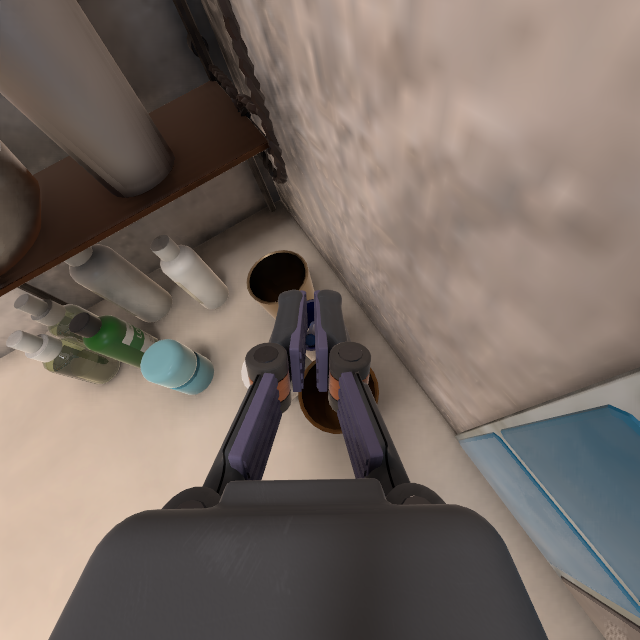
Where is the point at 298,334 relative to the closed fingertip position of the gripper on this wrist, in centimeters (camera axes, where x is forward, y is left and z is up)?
(-2.4, 0.4, -0.2)

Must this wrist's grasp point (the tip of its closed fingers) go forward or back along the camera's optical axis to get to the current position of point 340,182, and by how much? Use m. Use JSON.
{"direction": "forward", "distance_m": 0.056}

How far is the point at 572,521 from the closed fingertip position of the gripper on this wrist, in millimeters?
164

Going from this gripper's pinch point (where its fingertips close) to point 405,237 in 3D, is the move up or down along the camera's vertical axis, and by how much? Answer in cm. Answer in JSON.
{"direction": "up", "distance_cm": 4.7}

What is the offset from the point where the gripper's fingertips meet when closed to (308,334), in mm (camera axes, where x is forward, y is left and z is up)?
(-4, 1, -3)

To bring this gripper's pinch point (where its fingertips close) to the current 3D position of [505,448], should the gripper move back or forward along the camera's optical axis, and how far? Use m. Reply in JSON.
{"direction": "forward", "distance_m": 0.031}

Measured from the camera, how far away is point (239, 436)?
0.08m

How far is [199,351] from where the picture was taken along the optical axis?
355 millimetres

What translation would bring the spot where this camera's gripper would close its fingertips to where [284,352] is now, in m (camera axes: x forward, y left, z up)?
(-0.034, 0.008, -0.008)

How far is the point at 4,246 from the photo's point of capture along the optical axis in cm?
19.5

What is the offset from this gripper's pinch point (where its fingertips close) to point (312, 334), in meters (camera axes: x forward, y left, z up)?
(-0.003, -0.001, -0.003)

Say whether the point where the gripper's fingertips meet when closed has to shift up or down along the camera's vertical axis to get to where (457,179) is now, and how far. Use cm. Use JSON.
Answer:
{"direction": "up", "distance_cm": 5.1}

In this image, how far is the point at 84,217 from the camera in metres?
0.23

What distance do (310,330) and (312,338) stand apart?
1.9 cm

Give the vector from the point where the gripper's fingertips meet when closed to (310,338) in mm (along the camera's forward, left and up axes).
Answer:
(-4, 0, -5)

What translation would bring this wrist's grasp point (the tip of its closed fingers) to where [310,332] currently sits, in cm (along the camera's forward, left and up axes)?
(0.3, 0.0, -0.3)

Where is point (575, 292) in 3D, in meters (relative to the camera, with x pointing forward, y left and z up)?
(0.081, -0.072, 0.008)

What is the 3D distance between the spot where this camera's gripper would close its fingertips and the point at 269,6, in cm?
16.9
